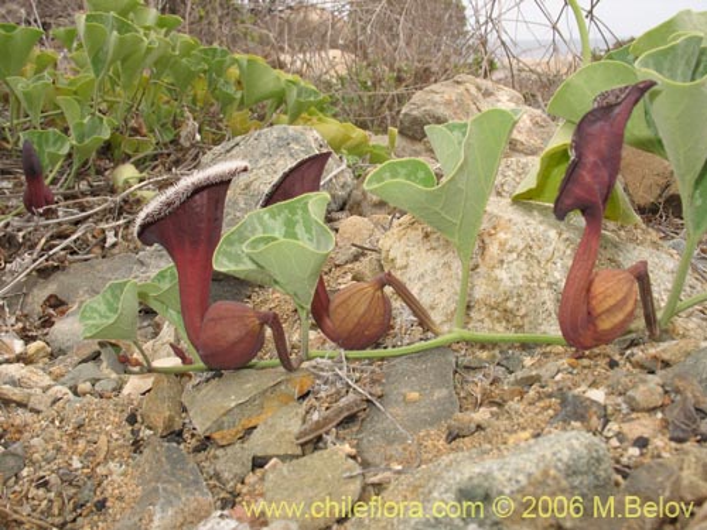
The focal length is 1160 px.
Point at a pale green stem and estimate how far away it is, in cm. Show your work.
Pixel: (393, 352)
Endpoints: (153, 369), (557, 335)
Size in the image = √((557 − 153)² + (369 − 335)²) = 405 px
True size ≈ 14.7 cm
Distance from the camera = focal length × true size / size in the image = 1160 × 14.7 / 405 = 42.1 cm
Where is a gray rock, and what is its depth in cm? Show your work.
Pixel: (273, 164)
Endpoints: (200, 166), (341, 160)
Size in the image = √((341 − 200)² + (166 − 160)²) = 141 px
True size ≈ 7.2 cm
Distance from the camera = focal length × true size / size in the image = 1160 × 7.2 / 141 = 59.2 cm
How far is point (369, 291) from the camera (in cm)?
41.8
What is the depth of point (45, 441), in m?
0.426
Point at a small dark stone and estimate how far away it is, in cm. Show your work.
Pixel: (579, 410)
Endpoints: (560, 407), (605, 414)
Size in the image = √((605 − 560)² + (414 − 407)²) = 46 px
True size ≈ 1.5 cm
Distance from the camera = focal length × true size / size in the image = 1160 × 1.5 / 46 = 37.8 cm
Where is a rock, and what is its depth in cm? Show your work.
Pixel: (471, 105)
Endpoints: (409, 101), (553, 123)
Size in the image = √((553 − 409)² + (123 − 101)²) = 146 px
True size ≈ 9.6 cm
Distance from the camera = focal length × true size / size in the image = 1160 × 9.6 / 146 = 76.3 cm
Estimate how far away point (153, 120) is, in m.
0.706
